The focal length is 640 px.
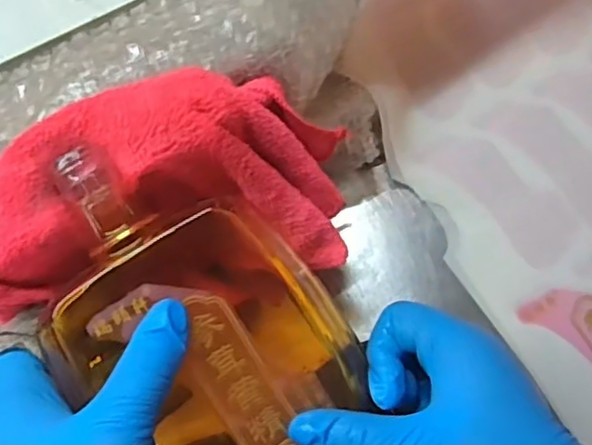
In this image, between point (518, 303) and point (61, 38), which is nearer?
point (61, 38)

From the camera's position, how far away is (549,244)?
1.252 feet

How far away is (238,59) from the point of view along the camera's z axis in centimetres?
29.9

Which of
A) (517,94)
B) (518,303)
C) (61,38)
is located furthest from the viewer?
(517,94)

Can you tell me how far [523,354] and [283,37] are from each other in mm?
219

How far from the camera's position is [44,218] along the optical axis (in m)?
0.26

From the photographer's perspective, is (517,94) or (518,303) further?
(517,94)

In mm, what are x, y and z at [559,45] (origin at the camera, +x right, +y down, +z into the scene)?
(174, -114, 425)

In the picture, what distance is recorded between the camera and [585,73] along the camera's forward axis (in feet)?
1.37

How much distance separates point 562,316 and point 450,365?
0.14m

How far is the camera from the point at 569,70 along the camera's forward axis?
41.8 centimetres

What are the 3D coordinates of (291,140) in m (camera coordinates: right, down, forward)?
(-0.001, -0.036, 0.295)

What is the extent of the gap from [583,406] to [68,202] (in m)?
0.29

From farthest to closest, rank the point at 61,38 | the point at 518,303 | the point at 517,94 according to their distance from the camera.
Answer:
the point at 517,94, the point at 518,303, the point at 61,38

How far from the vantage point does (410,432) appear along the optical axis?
0.24 meters

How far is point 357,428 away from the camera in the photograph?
0.810 feet

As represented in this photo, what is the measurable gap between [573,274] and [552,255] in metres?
0.02

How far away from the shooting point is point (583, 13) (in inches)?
17.11

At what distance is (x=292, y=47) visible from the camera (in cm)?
30.7

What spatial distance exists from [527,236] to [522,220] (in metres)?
0.01

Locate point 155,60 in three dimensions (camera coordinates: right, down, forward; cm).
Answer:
(-5.9, -6.7, 28.5)

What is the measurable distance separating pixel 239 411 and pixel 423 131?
226 millimetres
